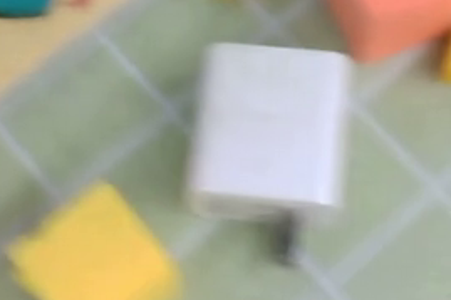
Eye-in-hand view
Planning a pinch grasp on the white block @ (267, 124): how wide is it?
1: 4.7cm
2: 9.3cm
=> 1
